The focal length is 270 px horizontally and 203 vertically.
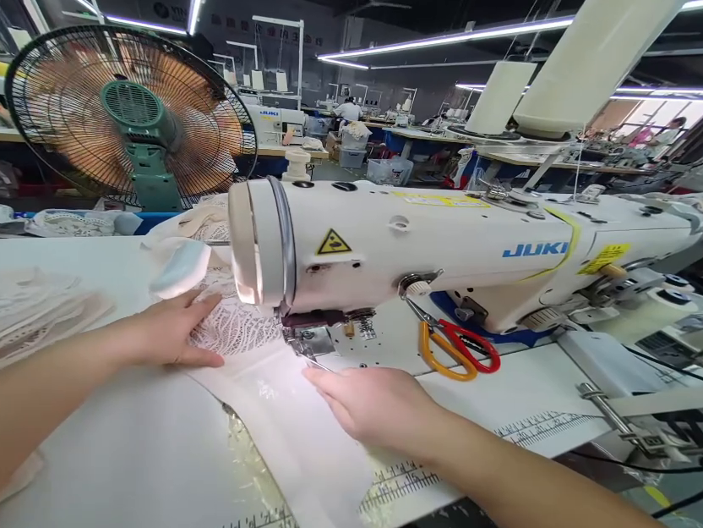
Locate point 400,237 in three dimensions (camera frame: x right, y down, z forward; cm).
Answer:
(3.1, -2.2, 17.1)

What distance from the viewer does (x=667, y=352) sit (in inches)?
17.42

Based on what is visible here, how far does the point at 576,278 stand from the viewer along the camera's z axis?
0.935ft

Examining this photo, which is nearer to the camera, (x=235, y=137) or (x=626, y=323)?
(x=626, y=323)

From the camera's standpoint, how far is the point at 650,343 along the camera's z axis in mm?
449

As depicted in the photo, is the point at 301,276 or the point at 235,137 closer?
the point at 301,276

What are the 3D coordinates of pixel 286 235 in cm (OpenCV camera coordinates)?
(-3.5, -2.0, 14.3)

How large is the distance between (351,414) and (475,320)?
237 mm

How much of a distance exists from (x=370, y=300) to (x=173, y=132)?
0.718 meters

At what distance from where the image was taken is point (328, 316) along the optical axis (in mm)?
212

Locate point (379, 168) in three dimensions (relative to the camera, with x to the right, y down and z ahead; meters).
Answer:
(0.330, -1.544, 3.378)

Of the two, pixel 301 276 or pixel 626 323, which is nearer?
pixel 301 276

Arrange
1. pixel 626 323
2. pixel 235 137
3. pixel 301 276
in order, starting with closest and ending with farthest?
pixel 301 276
pixel 626 323
pixel 235 137

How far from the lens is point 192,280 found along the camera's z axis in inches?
5.41

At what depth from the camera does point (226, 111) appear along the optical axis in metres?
0.703

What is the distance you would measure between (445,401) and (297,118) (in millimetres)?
1683

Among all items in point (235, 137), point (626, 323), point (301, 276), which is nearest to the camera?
point (301, 276)

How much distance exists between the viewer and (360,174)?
12.603 feet

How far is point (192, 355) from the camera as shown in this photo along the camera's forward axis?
0.827 feet

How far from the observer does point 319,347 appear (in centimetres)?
32.1

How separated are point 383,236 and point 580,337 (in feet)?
1.314

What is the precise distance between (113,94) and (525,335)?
85.7 cm

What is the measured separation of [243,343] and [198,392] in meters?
0.072
